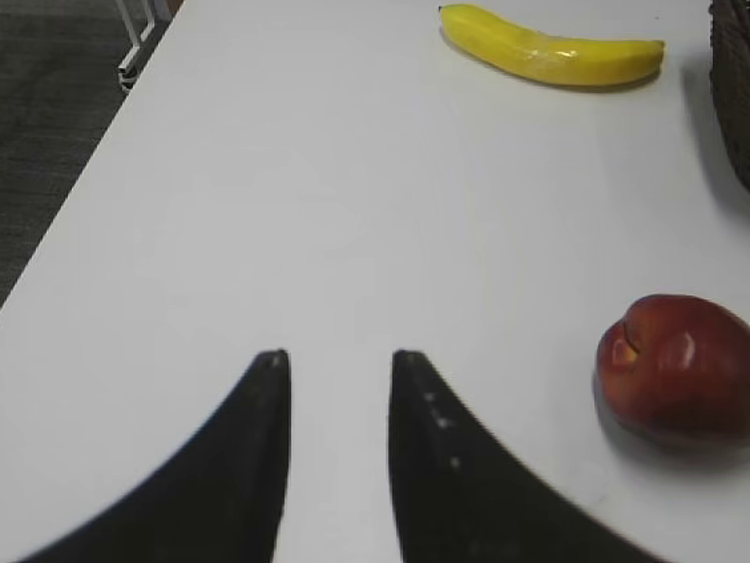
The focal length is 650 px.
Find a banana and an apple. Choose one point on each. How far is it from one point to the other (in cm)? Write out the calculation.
Banana: pixel (552, 47), depth ≈ 46.7 cm
Apple: pixel (676, 365), depth ≈ 27.7 cm
Difference in the image plane ≈ 18.5 cm
Depth difference = 46.7 - 27.7 = 19.0 cm
Straight-line distance = √(difference in the image plane² + depth difference²) = √(18.5² + 19.0²) = 26.5 cm
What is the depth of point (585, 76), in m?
0.46
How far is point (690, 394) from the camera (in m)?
0.27
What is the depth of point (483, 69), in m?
0.50
